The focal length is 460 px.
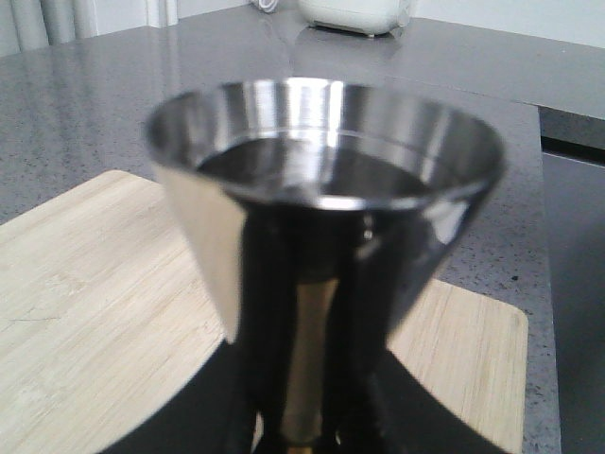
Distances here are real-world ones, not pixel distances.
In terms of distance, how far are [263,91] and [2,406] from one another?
15.8 centimetres

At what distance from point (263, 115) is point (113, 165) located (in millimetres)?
297

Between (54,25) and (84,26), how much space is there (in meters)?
0.048

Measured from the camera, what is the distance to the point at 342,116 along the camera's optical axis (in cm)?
11.0

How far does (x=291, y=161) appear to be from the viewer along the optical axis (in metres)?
0.106

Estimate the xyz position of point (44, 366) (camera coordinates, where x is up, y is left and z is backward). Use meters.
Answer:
(-0.064, 0.104, -0.190)

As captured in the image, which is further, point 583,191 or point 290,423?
point 583,191

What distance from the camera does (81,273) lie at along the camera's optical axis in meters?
0.237

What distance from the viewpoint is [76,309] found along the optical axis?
8.54 inches

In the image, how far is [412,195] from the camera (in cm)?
9.4

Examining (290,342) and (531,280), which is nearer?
(290,342)

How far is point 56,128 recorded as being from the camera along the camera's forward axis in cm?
41.5

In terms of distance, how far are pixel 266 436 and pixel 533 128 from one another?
55.0cm

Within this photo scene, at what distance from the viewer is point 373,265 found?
61 millimetres

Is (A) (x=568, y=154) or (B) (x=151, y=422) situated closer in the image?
(B) (x=151, y=422)

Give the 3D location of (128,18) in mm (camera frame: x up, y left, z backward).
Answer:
(300, 277, -745)

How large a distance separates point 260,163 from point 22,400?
0.146 metres

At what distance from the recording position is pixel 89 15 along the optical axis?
26.80 inches

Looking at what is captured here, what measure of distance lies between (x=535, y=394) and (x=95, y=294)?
21.4cm

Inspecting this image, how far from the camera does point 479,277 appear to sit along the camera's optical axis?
0.295 metres

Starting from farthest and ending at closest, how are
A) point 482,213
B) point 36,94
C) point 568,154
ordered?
point 568,154 > point 36,94 > point 482,213

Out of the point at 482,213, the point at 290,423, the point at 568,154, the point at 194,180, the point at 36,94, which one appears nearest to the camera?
the point at 194,180

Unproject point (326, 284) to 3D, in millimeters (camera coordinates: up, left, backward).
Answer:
(-10, -3, -61)
